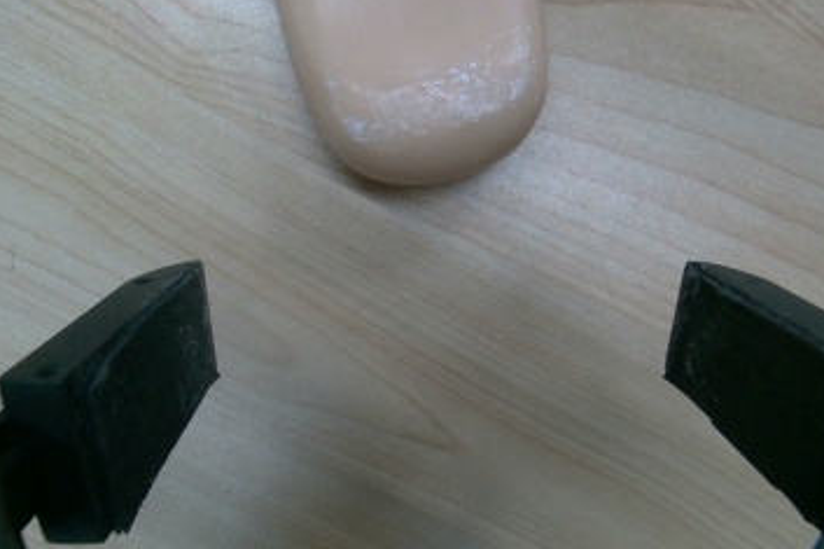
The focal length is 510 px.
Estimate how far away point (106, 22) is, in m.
0.125
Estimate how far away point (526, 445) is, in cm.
13.3
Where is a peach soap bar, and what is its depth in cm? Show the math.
Position in the image: (421, 59)
Edges: (302, 86), (545, 86)
Apparent size = 545 − 302 = 243 px
Physical size ≈ 5.1 cm
Depth = focal length × physical size ÷ apparent size = 510 × 5.1 ÷ 243 = 10.7 cm
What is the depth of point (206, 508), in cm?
13.3
